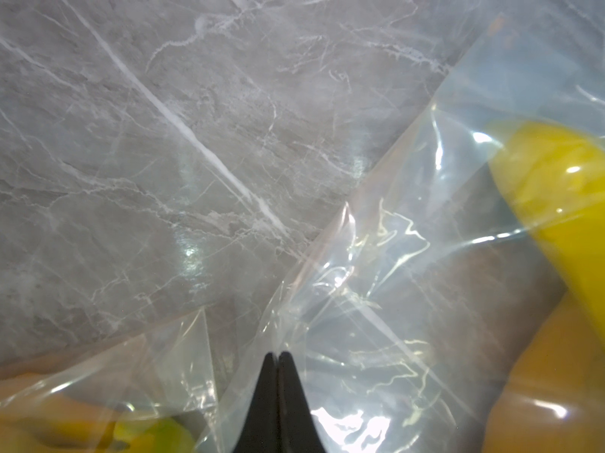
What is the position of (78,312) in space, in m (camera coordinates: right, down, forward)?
(-0.117, 0.042, 0.123)

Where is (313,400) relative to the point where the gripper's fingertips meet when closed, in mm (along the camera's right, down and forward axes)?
(13, 30, 29)

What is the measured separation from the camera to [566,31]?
143mm

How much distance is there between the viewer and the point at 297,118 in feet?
0.441

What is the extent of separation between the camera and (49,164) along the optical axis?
12.7 centimetres

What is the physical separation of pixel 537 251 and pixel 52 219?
9.78 inches

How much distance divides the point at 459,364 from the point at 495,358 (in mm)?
17

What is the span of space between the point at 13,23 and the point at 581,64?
0.312 meters

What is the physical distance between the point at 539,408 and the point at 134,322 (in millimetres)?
196

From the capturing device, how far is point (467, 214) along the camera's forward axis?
13.3 cm

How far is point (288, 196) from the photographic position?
0.132 meters

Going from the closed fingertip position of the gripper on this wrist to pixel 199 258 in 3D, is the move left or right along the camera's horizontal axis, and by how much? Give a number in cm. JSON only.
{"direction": "left", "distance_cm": 4.5}

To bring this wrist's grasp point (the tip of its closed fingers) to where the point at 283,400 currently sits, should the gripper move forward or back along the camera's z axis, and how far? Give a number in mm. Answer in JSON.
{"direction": "back", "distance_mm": 24}

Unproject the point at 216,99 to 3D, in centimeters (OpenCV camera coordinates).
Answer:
(-4.7, -6.5, 13.3)

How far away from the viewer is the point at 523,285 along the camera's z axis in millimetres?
133

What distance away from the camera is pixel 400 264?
129mm

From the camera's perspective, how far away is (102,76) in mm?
131

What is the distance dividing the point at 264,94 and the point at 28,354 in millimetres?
178

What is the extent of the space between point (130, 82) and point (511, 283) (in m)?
0.220

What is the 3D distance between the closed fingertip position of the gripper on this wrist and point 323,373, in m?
0.039

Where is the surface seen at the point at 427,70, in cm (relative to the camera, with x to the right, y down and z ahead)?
(6.5, -7.7, 13.9)

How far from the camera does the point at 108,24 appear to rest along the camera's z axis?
133 mm
